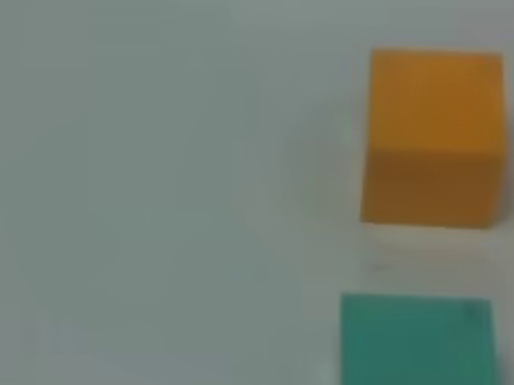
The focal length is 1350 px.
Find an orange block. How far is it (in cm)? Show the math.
Location: (437, 143)
Edge pixels: (431, 226), (440, 52)
Span in the image = sqrt((440 - 431)^2 + (226 - 52)^2) = 174 px
True span ≈ 5.5 cm
Depth = focal length * true span / span in the image = 1350 * 5.5 / 174 = 42.7 cm
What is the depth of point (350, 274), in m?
0.424
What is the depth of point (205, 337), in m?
0.414
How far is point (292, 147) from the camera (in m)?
0.458
